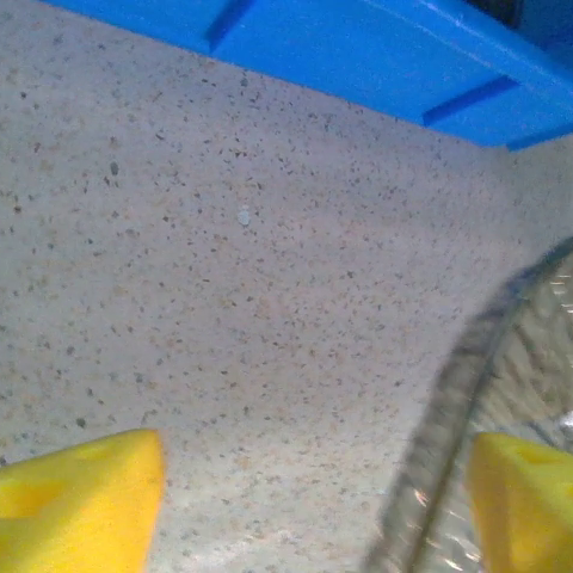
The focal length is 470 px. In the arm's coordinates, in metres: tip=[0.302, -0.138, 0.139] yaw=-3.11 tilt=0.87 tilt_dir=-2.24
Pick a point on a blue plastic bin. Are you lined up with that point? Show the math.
Blue plastic bin: pixel (435, 65)
Spot straight below the gripper: (131, 405)
Error right in the image ~ 0.117 m
Error up in the image ~ 0.164 m
Image right, in the arm's axes = (cos(yaw), sin(yaw)) = (cos(-3.11), sin(-3.11)) = (-1.000, -0.032)
Image up, in the arm's axes = (-sin(yaw), cos(yaw)) = (0.032, -1.000)
Move = error right * image right + error up * image up = 0.117 * (-1.000, -0.032) + 0.164 * (0.032, -1.000) = (-0.112, -0.168) m
New position = tip + move = (0.302, -0.138) + (-0.112, -0.168) = (0.190, -0.306) m
Distance to move = sqrt((-0.112)**2 + (-0.168)**2) = 0.202 m
Lined up (within 0.02 m)? 0.202 >= 0.02, so no
